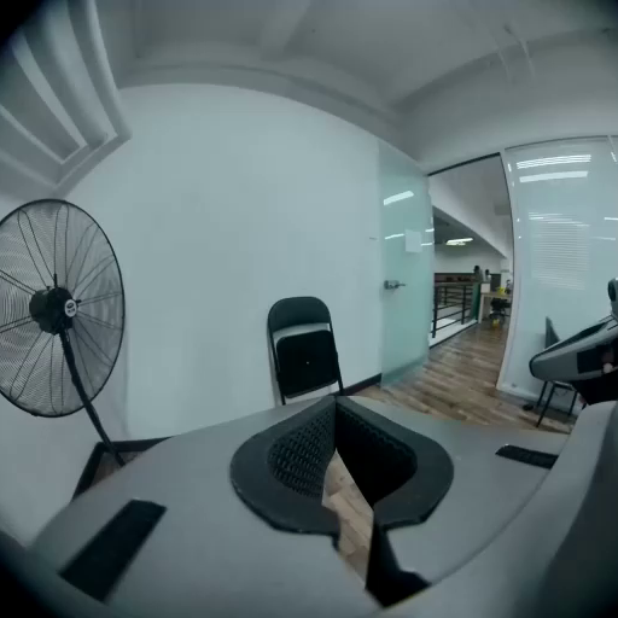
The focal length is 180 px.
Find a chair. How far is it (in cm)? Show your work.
Pixel: (305, 351)
Opposite edges: (270, 352), (334, 345)
Size in the image = √((334 - 270)² + (352 - 345)²) = 64 px
Real size ≈ 43.7 cm
Distance from the camera = focal length × real size / size in the image = 180 × 43.7 / 64 = 122.9 cm
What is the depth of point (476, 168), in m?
2.57
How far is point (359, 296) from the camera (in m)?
1.51
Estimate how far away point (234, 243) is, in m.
0.97
